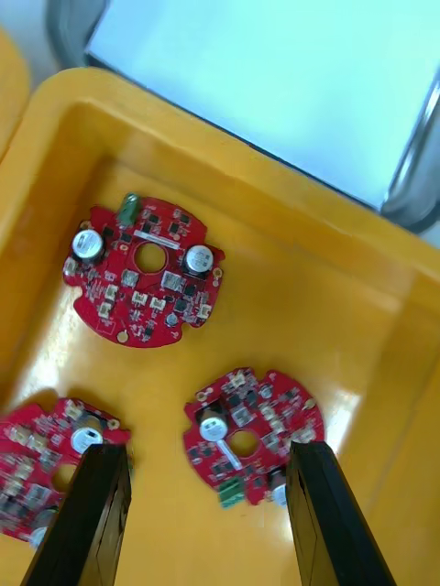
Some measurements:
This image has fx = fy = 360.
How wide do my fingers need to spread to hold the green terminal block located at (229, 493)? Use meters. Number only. 0.017
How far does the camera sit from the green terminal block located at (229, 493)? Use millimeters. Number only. 231
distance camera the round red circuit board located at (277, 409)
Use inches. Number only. 9.0
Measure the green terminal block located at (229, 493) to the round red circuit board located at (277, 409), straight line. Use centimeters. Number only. 6.3
